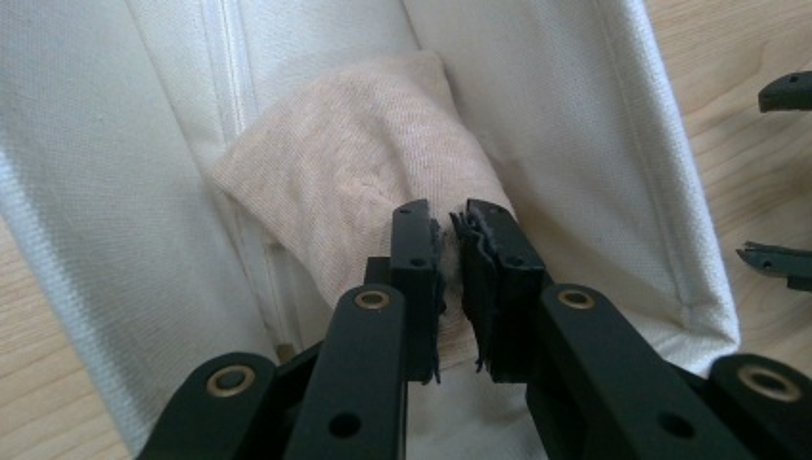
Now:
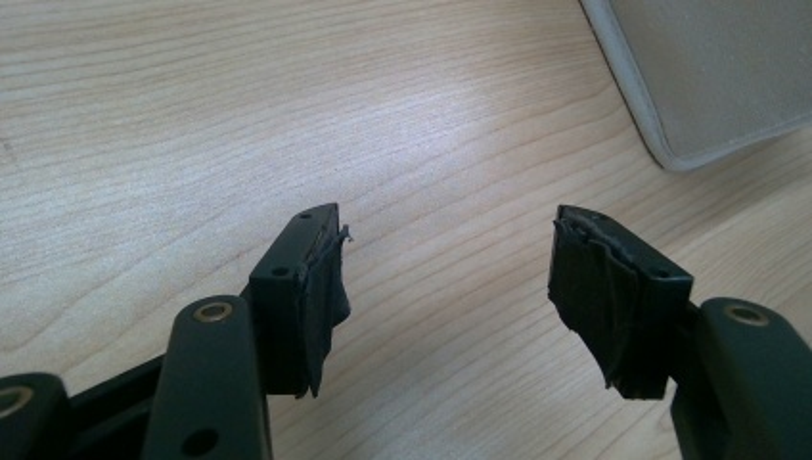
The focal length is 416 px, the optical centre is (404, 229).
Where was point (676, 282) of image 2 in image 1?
on the gripper
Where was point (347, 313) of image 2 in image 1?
on the gripper
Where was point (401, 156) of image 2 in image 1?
out of view
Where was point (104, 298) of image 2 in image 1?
out of view
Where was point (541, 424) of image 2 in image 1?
out of view
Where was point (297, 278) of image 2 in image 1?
on the gripper
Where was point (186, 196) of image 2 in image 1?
out of view
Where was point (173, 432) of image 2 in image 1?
on the gripper
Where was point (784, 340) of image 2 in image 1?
on the gripper
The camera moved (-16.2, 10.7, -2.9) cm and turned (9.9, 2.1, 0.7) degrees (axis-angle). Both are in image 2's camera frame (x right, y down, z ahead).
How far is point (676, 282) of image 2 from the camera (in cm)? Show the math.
In image 1: it moves with the camera, so can't triangulate
Depth ≈ 6.9 cm
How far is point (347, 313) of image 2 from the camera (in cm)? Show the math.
In image 1: it moves with the camera, so can't triangulate
Depth ≈ 12.2 cm
